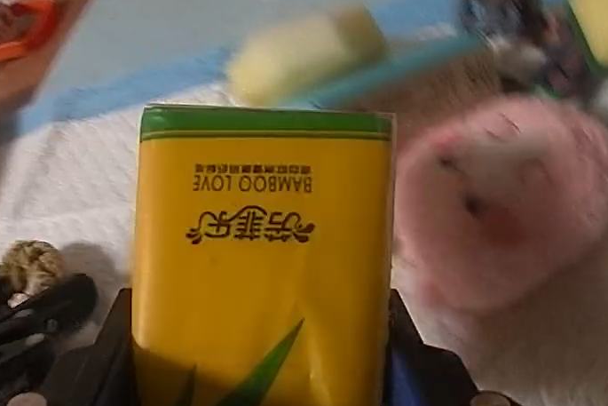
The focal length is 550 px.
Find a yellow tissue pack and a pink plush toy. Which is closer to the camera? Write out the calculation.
Yellow tissue pack: at (264, 269), depth ≈ 9.8 cm
Pink plush toy: at (509, 206), depth ≈ 13.9 cm
Compare the depths: 9.8 < 13.9
Closer: yellow tissue pack
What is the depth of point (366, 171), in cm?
10.1
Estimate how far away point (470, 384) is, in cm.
8.2
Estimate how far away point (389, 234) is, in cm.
10.0
